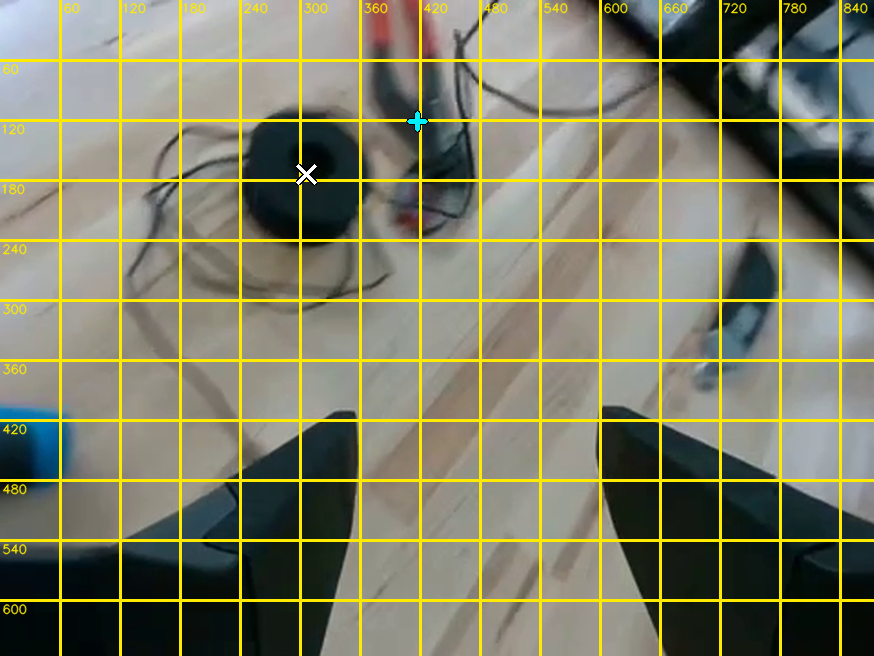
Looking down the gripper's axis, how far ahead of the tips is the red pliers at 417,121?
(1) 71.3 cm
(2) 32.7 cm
2
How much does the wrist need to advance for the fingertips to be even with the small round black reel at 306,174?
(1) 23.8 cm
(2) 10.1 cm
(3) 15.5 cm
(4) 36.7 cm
1
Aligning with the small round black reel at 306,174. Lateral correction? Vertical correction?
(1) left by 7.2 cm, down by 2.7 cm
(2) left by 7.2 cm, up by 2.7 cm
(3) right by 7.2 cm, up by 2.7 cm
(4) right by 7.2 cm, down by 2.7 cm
2
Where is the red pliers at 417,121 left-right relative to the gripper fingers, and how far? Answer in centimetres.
Left by 1.1 cm.
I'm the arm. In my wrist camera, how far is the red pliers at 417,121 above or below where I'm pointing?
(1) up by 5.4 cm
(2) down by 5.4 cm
1
